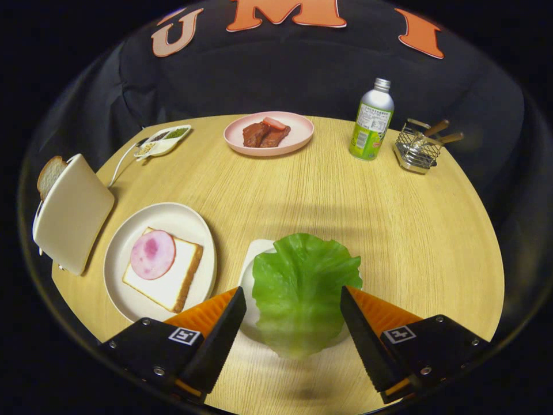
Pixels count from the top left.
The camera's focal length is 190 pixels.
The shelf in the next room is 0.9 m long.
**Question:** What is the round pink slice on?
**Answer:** The round pink slice is on a piece of bread.

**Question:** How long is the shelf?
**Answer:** The shelf is 0.9 m long.

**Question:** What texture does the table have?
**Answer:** Light wood grain

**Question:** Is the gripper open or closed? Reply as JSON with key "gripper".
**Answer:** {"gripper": "open"}

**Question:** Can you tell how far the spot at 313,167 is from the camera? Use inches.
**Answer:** around 13.0 inches

